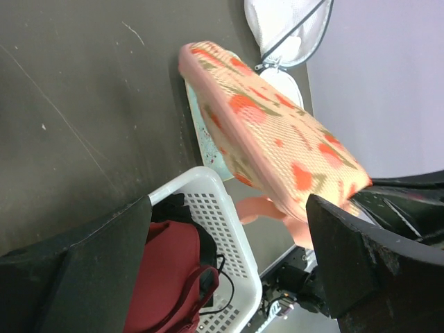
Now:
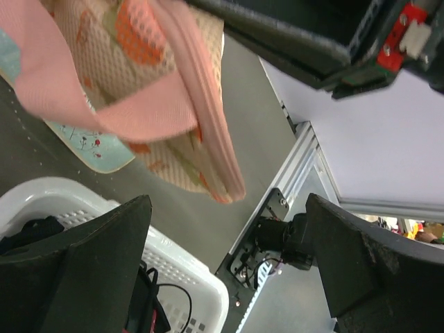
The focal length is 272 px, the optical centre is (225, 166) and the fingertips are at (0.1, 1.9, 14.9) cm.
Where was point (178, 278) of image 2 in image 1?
[232, 270]
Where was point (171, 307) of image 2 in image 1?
[216, 293]
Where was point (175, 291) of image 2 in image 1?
[224, 280]
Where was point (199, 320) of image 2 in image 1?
[235, 307]
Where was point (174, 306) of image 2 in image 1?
[217, 292]
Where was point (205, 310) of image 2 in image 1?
[242, 300]
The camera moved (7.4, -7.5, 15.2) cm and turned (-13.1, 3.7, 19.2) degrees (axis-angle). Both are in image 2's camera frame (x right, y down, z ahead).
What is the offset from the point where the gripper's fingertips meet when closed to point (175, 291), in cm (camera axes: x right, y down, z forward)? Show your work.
Match in image 1: (224, 280)
Lens distortion: small
With the camera's turn undone = (224, 280) rotated by (13.1, -3.7, -19.2) degrees = (232, 210)
Shift in y = 210 - 291 = -81 px
Pixels from centre = 210 - 166 = 44 px
Depth = (focal length × move down - pixels from centre × move ahead) / shift = (272 × (-7.5) - 44 × 15.2) / (-81) = (-2040 - 668.8) / (-81) = -2708.8 / (-81) = 33.4 cm
Right of the camera ≈ -6.3 cm
Down from the camera ≈ 15.5 cm
Offset = (right, down, depth) - fingertips = (-6.3, 15.5, 33.4) - (0.1, 1.9, 14.9) = (-6.4, 13.6, 18.5) cm
Between the fingers? no
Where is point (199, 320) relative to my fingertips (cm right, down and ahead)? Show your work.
Match in image 1: (235, 307)
Lens distortion: small
With the camera's turn undone = (235, 307) rotated by (13.1, -3.7, -19.2) degrees = (250, 229)
Shift in y = 229 - 320 = -91 px
Pixels from centre = 229 - 166 = 63 px
Depth = (focal length × move down - pixels from centre × move ahead) / shift = (272 × (-7.5) - 63 × 15.2) / (-91) = (-2040 - 957.6) / (-91) = -2997.6 / (-91) = 32.9 cm
Right of the camera ≈ -3.2 cm
Down from the camera ≈ 18.8 cm
Offset = (right, down, depth) - fingertips = (-3.2, 18.8, 32.9) - (0.1, 1.9, 14.9) = (-3.3, 16.9, 18.0) cm
Between the fingers? no
